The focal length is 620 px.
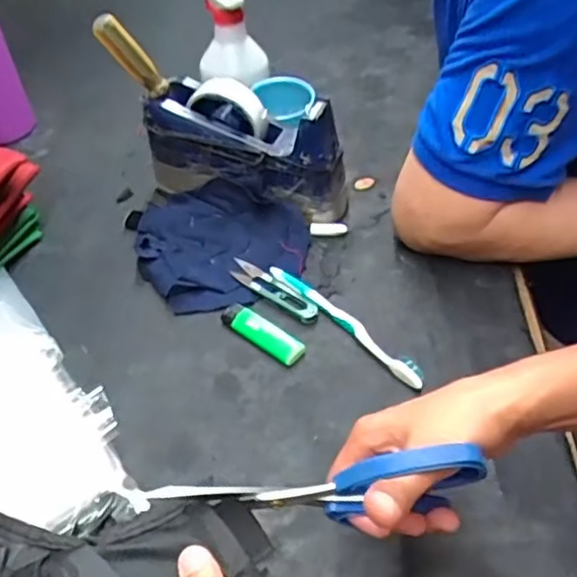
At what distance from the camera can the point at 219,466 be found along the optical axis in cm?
45.7

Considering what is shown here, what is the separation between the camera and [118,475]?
17.61 inches

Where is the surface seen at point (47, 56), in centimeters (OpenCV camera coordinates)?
(-39.6, -38.2, 102.2)

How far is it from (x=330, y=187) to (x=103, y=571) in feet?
1.33

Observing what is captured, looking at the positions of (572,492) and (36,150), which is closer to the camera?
(572,492)

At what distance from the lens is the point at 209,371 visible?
0.52 m

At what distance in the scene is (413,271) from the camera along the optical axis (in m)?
0.58

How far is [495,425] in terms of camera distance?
1.055 feet

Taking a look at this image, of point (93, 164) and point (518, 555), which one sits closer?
point (518, 555)

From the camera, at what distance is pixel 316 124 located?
0.57 m

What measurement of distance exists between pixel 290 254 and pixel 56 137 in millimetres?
375

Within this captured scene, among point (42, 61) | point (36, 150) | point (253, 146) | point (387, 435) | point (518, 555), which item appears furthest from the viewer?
point (42, 61)

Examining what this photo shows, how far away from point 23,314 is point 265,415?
0.783 feet

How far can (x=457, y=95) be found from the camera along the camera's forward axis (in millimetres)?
491

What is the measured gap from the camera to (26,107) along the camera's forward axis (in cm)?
74.8

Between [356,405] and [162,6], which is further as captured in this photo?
[162,6]

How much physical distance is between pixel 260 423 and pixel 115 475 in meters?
0.11

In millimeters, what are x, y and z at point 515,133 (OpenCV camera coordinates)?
(175, -119, 479)

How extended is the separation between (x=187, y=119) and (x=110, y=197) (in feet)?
0.47

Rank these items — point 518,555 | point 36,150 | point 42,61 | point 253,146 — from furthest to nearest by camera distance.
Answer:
point 42,61 → point 36,150 → point 253,146 → point 518,555

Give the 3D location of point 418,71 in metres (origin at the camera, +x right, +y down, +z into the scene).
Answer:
(0.178, -0.297, 0.852)

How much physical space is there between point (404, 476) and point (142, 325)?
31.7 centimetres

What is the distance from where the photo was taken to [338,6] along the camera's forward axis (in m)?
0.99
